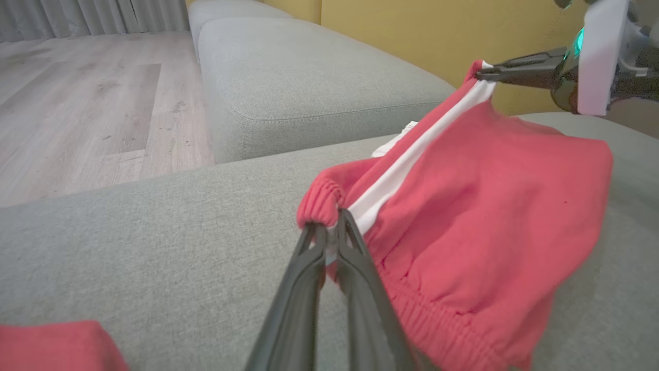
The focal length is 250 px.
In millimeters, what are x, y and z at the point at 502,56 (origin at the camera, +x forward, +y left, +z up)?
(551, -389, 316)

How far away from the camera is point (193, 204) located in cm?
19.2

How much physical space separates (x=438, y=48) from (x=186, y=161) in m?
0.868

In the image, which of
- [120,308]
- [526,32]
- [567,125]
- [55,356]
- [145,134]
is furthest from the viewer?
[145,134]

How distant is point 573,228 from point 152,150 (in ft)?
3.605

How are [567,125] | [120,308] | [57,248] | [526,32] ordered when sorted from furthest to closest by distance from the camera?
[526,32], [567,125], [57,248], [120,308]

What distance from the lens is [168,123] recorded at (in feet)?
3.439

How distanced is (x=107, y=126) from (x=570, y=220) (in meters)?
1.399

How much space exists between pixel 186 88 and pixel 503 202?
160.4 centimetres

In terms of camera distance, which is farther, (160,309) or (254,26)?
(254,26)

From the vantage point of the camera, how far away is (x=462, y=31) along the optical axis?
0.620 meters

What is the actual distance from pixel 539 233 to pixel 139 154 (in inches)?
42.94

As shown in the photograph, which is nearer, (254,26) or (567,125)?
(567,125)

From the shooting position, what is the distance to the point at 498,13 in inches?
21.17

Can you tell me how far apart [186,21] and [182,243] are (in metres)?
3.347

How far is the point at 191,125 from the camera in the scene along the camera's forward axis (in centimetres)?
104.3

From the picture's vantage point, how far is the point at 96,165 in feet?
2.651

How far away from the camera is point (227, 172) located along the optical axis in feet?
0.750

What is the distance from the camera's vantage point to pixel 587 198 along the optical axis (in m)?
0.156

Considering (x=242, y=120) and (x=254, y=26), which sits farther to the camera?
(x=254, y=26)

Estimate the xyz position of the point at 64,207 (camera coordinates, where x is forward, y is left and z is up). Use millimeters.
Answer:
(185, 206, -9)

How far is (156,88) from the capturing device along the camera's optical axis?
132.9 centimetres

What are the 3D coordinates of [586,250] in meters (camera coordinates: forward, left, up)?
(0.132, -0.141, -0.030)
